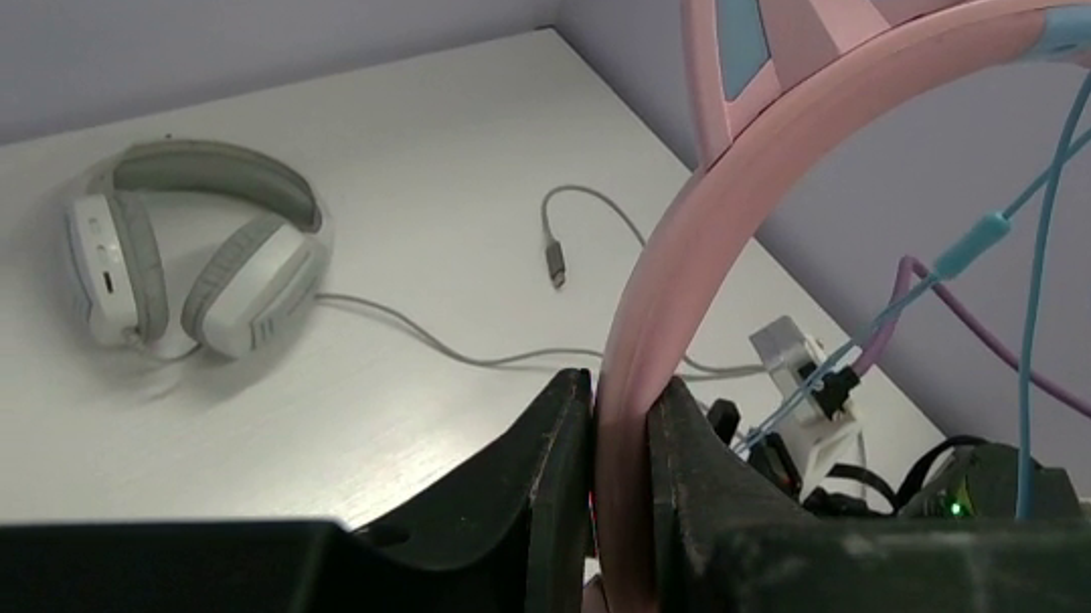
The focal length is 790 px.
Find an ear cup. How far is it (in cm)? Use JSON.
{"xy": [130, 217], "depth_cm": 52.9}
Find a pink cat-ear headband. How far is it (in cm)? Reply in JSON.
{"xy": [828, 7], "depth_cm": 12.0}
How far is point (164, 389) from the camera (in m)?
0.560
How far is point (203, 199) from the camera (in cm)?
65.4
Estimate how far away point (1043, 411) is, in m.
0.788
